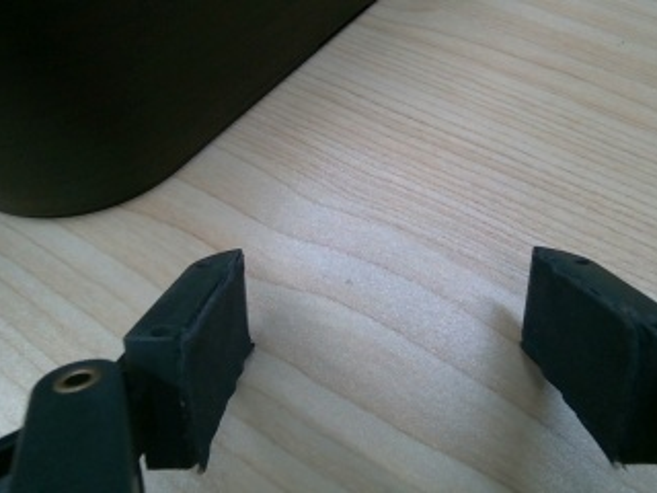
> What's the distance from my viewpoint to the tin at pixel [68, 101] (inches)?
It's 3.8 in away.
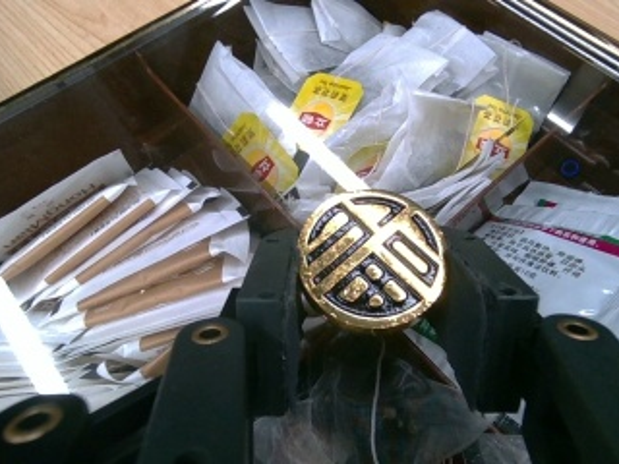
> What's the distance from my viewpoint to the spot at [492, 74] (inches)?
It's 6.4 in away.
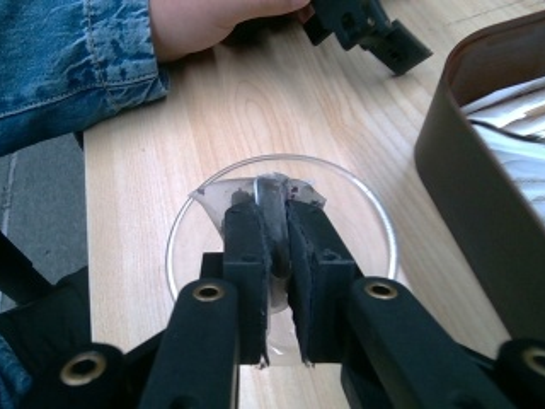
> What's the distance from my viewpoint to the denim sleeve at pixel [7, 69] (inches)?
It's 8.5 in away.
